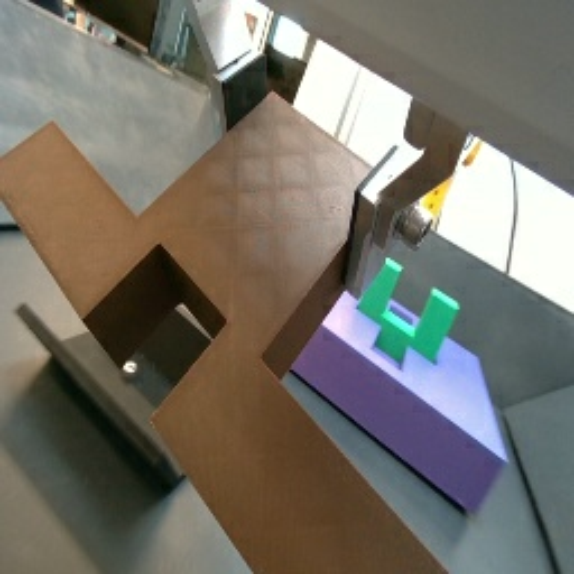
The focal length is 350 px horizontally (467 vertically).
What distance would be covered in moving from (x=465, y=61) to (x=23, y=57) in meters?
0.48

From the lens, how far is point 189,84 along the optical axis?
2.177ft

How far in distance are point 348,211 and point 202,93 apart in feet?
2.17

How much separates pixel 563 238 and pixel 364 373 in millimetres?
531

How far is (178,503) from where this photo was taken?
20.6cm

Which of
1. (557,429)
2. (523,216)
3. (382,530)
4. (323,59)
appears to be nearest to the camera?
(382,530)

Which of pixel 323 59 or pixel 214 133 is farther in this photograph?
pixel 323 59

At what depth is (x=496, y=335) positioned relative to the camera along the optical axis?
559 mm

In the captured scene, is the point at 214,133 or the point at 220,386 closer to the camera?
the point at 220,386

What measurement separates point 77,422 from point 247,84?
18.5 centimetres

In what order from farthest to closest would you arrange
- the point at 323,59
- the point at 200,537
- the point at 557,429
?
1. the point at 323,59
2. the point at 557,429
3. the point at 200,537

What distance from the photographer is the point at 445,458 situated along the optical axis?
0.32 m

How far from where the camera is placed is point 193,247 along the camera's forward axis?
0.12 m

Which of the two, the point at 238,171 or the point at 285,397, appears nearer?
the point at 285,397

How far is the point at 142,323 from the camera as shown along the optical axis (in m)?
0.13

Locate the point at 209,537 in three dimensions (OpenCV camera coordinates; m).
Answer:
(-0.041, 0.108, 0.199)

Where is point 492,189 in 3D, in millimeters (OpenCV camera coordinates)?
(404, -139, 663)

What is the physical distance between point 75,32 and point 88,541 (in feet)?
1.56

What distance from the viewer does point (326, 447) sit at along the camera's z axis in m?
0.09

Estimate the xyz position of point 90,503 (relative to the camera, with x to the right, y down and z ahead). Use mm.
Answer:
(-101, 86, 184)

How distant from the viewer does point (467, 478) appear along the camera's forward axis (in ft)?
1.02

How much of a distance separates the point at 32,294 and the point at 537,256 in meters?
0.77

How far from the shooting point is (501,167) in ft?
2.16
